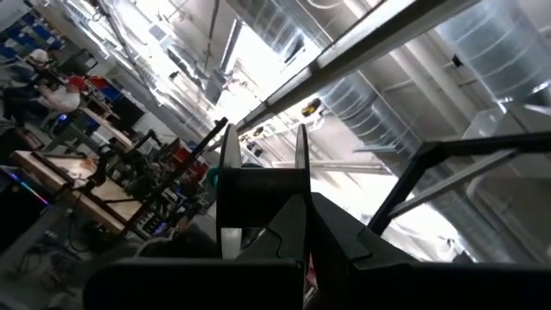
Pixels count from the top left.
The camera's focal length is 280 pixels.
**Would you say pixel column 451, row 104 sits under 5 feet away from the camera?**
no

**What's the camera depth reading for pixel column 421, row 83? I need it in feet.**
approx. 7.4 feet

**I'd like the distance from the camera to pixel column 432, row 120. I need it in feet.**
approx. 8.6 feet

